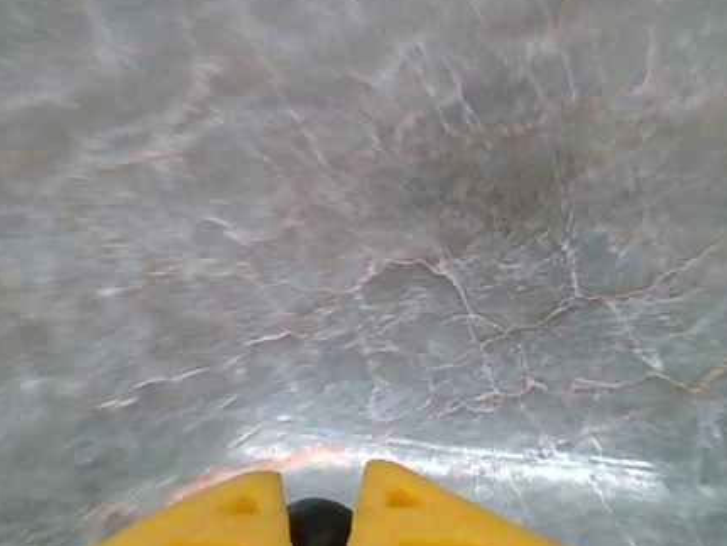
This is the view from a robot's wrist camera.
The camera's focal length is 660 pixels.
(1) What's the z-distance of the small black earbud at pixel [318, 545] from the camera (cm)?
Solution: Estimated at 7.9 centimetres.
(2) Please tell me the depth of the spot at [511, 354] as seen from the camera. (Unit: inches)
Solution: The camera is 5.9 inches from the spot at [511, 354].
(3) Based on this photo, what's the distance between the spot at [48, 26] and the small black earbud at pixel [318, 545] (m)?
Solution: Somewhere around 0.139 metres.
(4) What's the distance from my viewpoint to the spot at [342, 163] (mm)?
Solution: Maybe 148 millimetres.
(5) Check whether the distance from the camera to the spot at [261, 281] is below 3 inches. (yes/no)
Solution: no
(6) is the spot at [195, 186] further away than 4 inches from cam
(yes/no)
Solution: yes
